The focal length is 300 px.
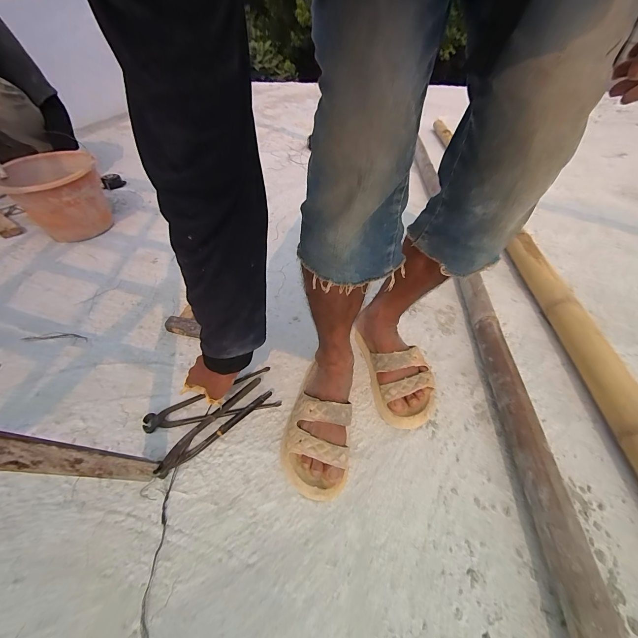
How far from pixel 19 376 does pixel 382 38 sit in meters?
0.86

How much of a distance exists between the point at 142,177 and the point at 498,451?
162.2 centimetres

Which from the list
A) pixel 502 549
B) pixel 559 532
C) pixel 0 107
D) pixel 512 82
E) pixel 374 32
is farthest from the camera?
pixel 0 107

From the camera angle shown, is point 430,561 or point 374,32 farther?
point 430,561

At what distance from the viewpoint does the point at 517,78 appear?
277 millimetres

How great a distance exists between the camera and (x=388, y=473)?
497mm

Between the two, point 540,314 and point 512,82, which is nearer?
point 512,82

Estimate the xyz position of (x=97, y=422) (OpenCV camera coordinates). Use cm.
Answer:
(-41.3, 19.2, 56.2)

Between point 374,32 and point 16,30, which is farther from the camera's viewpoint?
point 16,30

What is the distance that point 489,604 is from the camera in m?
0.39

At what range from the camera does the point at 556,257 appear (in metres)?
0.97

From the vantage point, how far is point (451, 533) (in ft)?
1.45

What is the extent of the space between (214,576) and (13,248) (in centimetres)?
112.2

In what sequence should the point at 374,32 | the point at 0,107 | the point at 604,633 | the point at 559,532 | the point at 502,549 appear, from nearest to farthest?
the point at 374,32 < the point at 604,633 < the point at 559,532 < the point at 502,549 < the point at 0,107

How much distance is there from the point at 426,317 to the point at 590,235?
826 mm

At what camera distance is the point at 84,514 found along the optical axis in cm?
46.1

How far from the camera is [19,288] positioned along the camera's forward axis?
0.82m

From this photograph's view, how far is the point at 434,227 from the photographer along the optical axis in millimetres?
412

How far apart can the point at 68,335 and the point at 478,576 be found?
909 millimetres

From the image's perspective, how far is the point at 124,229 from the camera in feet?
3.40

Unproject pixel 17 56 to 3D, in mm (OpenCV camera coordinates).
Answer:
(-1048, -913, 1051)

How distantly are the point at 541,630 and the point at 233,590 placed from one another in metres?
0.39

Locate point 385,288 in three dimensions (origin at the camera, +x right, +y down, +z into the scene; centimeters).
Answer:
(8.6, -4.0, 38.8)
